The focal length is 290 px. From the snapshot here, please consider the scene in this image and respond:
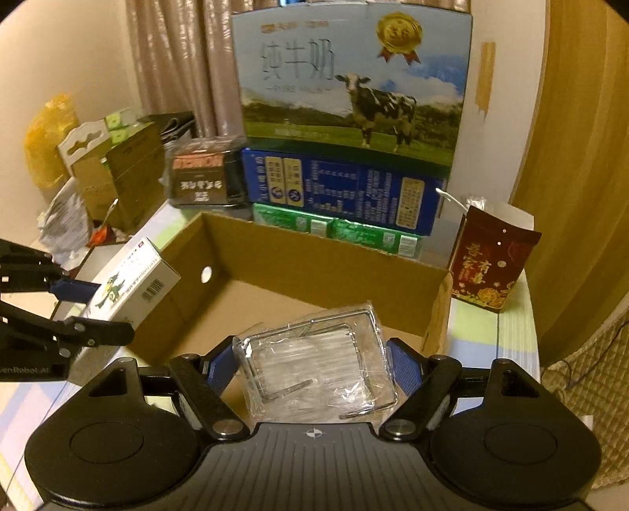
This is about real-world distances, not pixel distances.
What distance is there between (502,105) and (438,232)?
1.282ft

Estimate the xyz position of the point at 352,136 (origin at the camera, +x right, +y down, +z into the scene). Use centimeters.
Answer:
(4.6, -15.9, 31.8)

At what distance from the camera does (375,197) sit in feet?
1.208

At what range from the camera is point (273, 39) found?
0.844 ft

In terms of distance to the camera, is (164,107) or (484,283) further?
(164,107)

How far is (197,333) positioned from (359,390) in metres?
0.335

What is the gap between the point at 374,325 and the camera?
13.5cm

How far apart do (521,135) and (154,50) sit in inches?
74.33

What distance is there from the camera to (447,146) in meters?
0.279

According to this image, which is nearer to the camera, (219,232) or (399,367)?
(399,367)

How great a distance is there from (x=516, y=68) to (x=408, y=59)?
0.426 metres

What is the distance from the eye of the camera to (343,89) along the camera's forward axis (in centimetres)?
27.8

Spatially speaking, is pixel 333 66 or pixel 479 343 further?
pixel 479 343

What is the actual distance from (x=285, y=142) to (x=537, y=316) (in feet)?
2.499

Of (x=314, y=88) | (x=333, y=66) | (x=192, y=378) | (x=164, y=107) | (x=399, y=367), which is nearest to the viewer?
(x=192, y=378)

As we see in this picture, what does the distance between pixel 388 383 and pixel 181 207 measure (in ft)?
1.603

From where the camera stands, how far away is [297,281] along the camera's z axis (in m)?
0.402

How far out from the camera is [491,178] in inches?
24.58

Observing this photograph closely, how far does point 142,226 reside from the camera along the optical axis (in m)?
1.161

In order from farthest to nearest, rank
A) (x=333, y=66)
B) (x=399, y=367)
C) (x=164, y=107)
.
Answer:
(x=164, y=107), (x=333, y=66), (x=399, y=367)

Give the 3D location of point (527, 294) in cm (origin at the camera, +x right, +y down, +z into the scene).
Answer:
(37.3, 3.8, 41.4)

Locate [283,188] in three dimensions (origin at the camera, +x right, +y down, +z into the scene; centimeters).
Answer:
(-4.3, -12.1, 41.4)

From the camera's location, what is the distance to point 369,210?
0.385m
